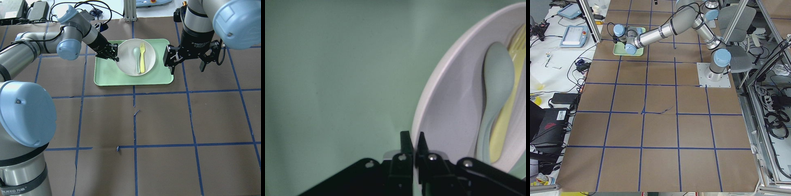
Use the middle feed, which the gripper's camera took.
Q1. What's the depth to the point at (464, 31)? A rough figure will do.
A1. 198 millimeters

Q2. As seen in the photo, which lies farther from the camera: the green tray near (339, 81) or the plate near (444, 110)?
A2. the plate

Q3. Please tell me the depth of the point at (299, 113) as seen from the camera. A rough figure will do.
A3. 138 millimeters

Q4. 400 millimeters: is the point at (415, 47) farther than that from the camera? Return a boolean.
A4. false

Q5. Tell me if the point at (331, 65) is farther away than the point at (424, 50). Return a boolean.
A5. false

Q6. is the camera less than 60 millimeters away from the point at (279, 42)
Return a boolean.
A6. false

